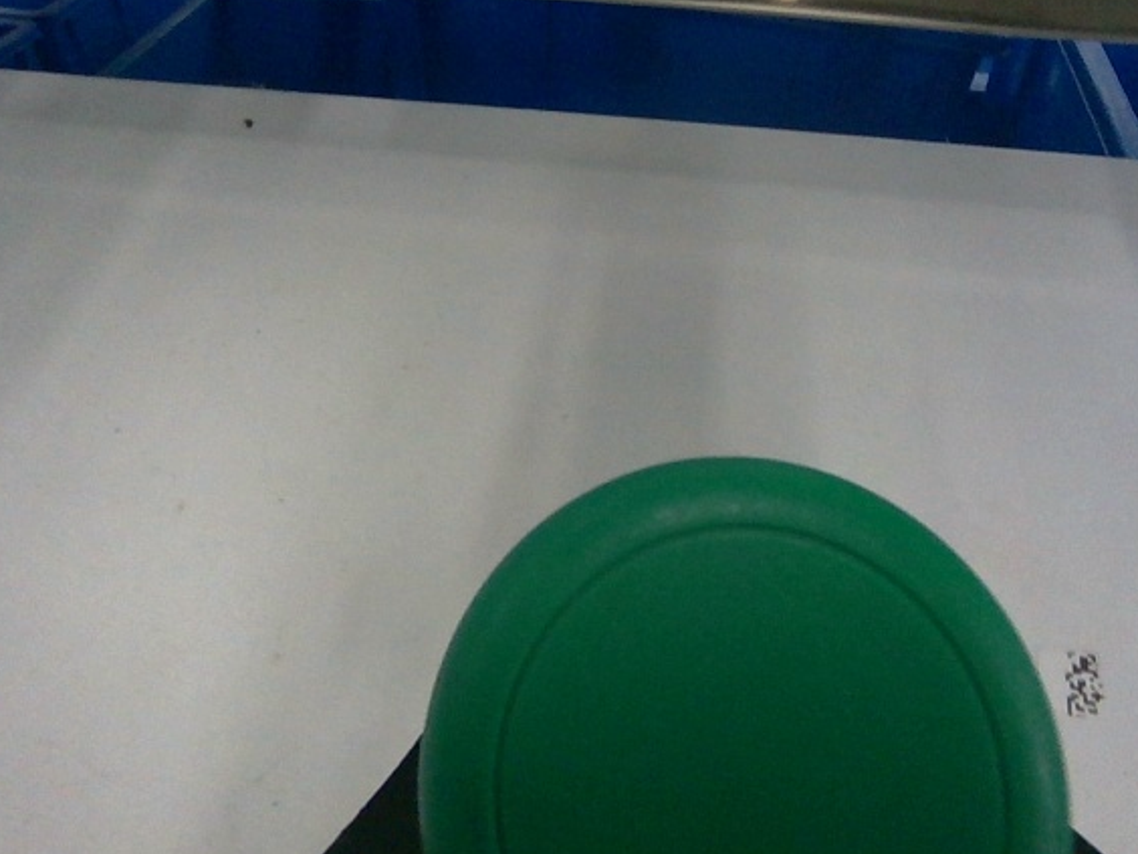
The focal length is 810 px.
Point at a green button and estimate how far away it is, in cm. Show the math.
Position in the image: (747, 699)
Endpoints: (440, 668), (1034, 668)
Apparent size = 1034 − 440 = 594 px
Actual size ≈ 5.1 cm
Distance = focal length × actual size / apparent size = 810 × 5.1 / 594 = 7.0 cm
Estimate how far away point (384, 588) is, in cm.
25.3
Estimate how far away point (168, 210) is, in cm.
34.7
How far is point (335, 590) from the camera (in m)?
0.25
